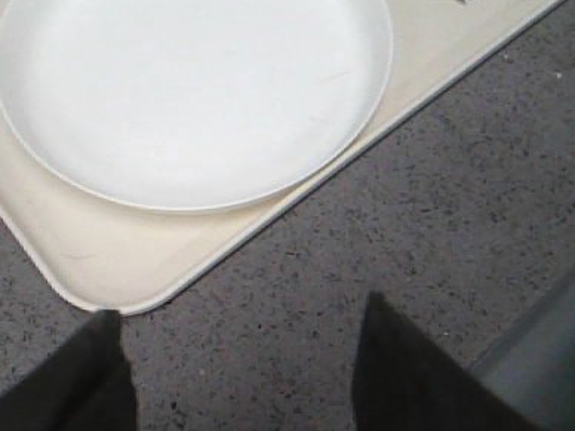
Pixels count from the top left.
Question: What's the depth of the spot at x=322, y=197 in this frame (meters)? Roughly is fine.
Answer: 0.32m.

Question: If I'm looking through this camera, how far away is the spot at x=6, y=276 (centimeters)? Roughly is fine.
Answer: 30cm.

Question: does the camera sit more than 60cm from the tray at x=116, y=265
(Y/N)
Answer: N.

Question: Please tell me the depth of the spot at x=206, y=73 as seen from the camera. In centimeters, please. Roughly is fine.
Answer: 35cm.

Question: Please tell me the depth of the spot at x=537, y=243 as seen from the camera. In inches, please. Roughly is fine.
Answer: 12in.

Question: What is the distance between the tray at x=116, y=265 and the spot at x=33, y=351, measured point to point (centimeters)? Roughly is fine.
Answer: 5cm.

